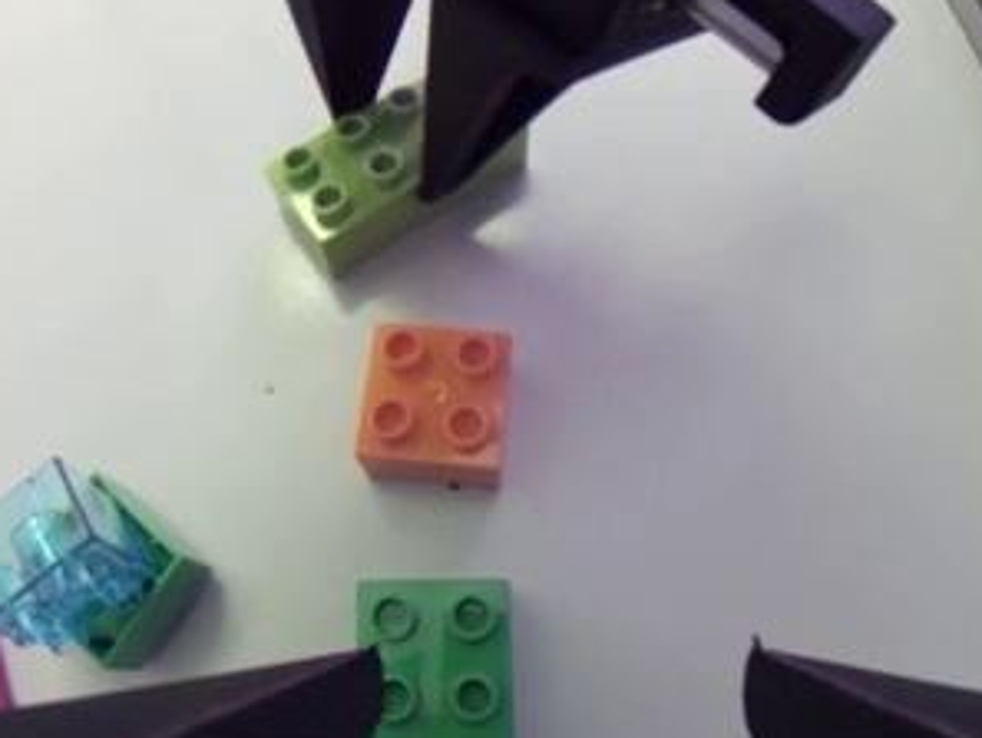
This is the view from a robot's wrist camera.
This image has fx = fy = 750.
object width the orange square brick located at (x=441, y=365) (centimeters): 3.0
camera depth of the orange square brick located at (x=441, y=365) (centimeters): 16.0
